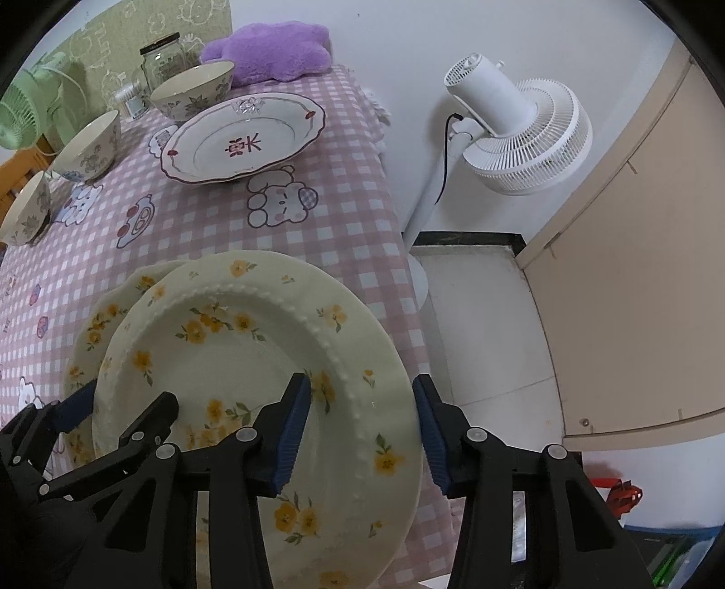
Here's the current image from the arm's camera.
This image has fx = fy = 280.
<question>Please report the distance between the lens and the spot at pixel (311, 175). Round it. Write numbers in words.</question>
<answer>twenty-four centimetres</answer>
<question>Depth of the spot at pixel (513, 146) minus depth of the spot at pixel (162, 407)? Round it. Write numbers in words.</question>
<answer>twenty-five centimetres</answer>
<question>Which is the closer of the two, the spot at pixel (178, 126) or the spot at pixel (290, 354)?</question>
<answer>the spot at pixel (290, 354)</answer>
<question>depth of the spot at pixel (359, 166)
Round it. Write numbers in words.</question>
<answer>twenty-five centimetres</answer>
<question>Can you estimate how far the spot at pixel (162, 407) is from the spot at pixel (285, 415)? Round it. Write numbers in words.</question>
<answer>nine centimetres</answer>
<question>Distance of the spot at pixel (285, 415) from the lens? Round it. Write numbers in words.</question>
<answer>nine centimetres</answer>
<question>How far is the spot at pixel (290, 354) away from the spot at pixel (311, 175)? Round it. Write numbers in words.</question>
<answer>eighteen centimetres</answer>
